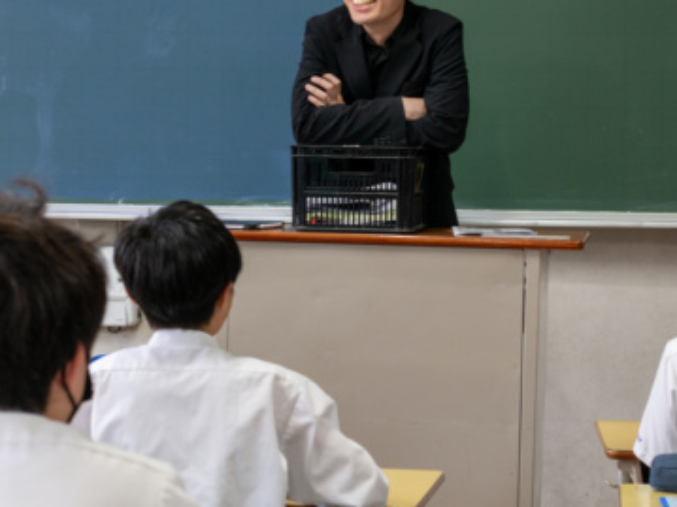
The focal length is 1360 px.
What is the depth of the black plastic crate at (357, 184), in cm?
336.9
